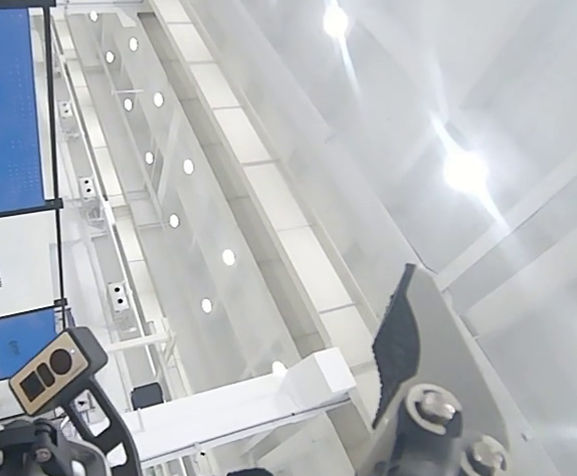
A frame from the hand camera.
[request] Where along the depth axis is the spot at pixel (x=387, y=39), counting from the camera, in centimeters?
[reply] About 880.0 centimeters from the camera.
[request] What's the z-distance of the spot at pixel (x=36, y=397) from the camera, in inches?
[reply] Maybe 12.0 inches.
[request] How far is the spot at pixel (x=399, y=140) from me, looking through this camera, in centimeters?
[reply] About 899.0 centimeters from the camera.
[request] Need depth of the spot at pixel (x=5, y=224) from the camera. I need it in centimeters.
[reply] About 299.5 centimeters from the camera.
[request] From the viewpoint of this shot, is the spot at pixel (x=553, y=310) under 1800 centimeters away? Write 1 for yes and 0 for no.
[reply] 1
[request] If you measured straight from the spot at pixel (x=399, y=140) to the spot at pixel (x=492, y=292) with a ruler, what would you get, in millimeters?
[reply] I get 2895 millimeters.
